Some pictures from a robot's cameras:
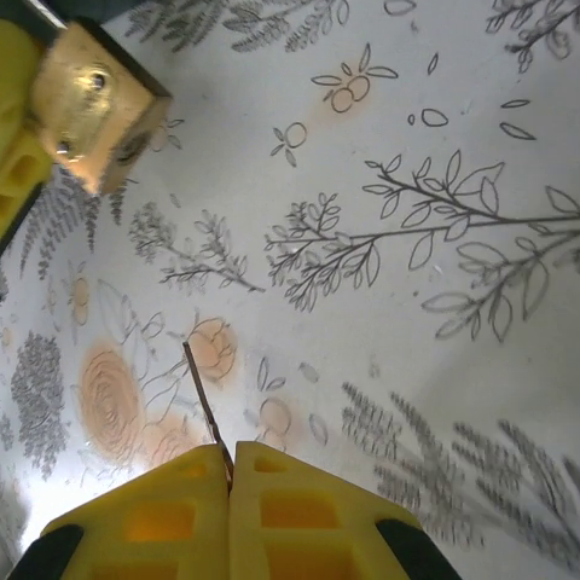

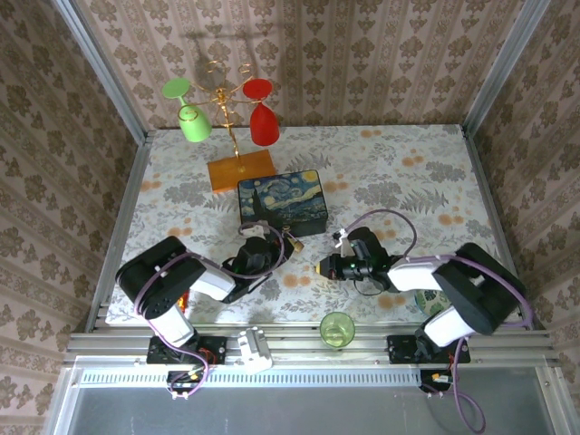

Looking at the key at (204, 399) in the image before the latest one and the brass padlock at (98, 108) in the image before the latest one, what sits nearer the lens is the brass padlock.
